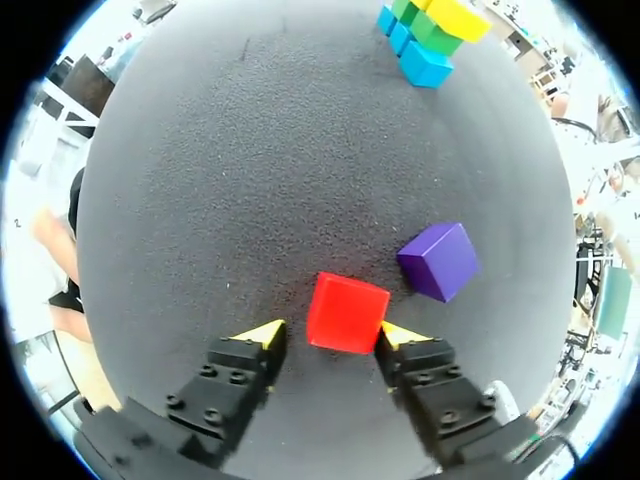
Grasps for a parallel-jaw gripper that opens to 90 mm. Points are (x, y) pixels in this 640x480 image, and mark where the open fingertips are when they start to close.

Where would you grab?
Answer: [[386, 307], [465, 223]]

